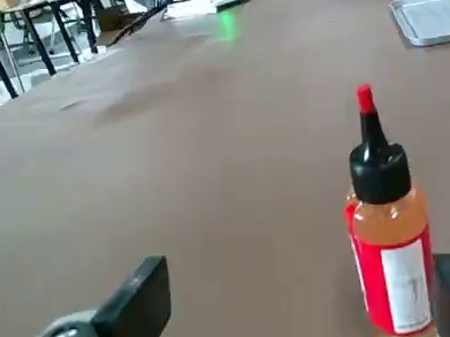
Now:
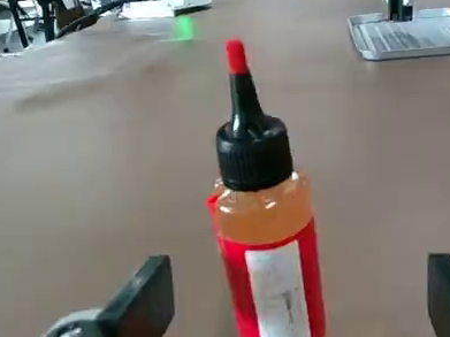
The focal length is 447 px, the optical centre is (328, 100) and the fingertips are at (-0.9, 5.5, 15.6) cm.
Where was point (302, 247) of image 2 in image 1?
[423, 245]
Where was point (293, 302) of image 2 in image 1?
[418, 287]
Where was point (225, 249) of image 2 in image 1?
[360, 248]
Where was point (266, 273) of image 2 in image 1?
[396, 266]
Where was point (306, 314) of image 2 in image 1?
[427, 296]
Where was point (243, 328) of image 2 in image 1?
[375, 308]
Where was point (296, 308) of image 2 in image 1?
[419, 292]
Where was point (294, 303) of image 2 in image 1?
[418, 288]
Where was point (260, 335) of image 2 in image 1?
[391, 313]
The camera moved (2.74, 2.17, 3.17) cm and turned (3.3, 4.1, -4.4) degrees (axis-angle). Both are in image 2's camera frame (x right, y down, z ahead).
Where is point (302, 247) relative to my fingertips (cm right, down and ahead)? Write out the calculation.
Same point in image 1: (423, 245)
Lens distortion: small
With the camera's turn undone = (423, 245) rotated by (-3.3, -4.1, 4.4) degrees = (379, 278)
Shift in x = 379 - 302 = 77 px
Pixels from centre = 379 - 328 = 51 px
Depth = (focal length · move right - pixels from centre · move ahead) / shift = (447 · 2.74 - 51 · 3.17) / 77 = (1224.78 - 161.67) / 77 = 1063.11 / 77 = 13.8 cm
Right of the camera = (x - centre x) · depth / focal length = (302 - 328) · 13.8 / 447 = -0.8 cm
Down from the camera = (y - centre y) · depth / focal length = (247 - 100) · 13.8 / 447 = 4.5 cm
From the fingertips = (right, down, depth) - fingertips = (-0.8, 4.5, 13.8) - (-0.9, 5.5, 15.6) = (0.1, -1.0, -1.8) cm
Would the fingertips close on that exact spot? maybe
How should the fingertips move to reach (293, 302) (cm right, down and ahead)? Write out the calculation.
Same point in image 1: (418, 287)
Lens distortion: small
With the camera's turn undone = (418, 287) rotated by (-3.3, -4.1, 4.4) degrees = (371, 321)
Shift in x = 371 - 293 = 78 px
Pixels from centre = 371 - 328 = 43 px
Depth = (focal length · move right - pixels from centre · move ahead) / shift = (447 · 2.74 - 43 · 3.17) / 78 = (1224.78 - 136.31) / 78 = 1088.47 / 78 = 14.0 cm
Right of the camera = (x - centre x) · depth / focal length = (293 - 328) · 14.0 / 447 = -1.1 cm
Down from the camera = (y - centre y) · depth / focal length = (302 - 100) · 14.0 / 447 = 6.3 cm
From the fingertips = (right, down, depth) - fingertips = (-1.1, 6.3, 14.0) - (-0.9, 5.5, 15.6) = (-0.2, 0.8, -1.6) cm
Would the fingertips close on that exact spot? yes
